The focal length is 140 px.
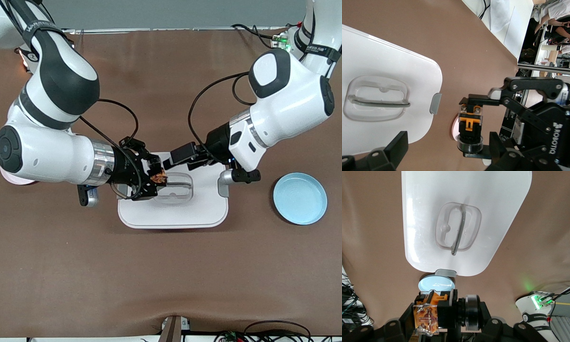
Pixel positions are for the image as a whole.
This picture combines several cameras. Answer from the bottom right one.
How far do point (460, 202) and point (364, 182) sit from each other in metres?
0.29

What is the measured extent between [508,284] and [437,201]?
24.96 inches

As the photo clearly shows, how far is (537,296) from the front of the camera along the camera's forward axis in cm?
79.8

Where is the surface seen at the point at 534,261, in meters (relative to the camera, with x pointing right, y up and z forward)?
(0.355, -0.021, 0.628)

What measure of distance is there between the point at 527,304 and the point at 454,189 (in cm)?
79.1

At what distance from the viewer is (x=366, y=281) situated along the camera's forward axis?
26.74 inches

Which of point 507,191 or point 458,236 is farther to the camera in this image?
point 458,236

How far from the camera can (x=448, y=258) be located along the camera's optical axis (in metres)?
0.37

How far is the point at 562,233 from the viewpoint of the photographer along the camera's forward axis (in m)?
0.52

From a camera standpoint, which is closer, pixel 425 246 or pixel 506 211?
pixel 506 211

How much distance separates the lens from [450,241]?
1.112 feet

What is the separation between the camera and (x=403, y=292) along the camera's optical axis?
758 millimetres

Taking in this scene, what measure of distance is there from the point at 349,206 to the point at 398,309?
0.70 meters

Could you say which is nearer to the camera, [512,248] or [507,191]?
[507,191]

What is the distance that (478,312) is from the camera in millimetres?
128

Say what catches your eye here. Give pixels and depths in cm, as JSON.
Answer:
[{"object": "switch", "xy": [424, 316], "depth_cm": 12.8}]

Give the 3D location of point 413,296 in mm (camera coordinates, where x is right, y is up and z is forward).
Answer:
(-250, -231, 794)

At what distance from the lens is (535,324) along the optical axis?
714mm
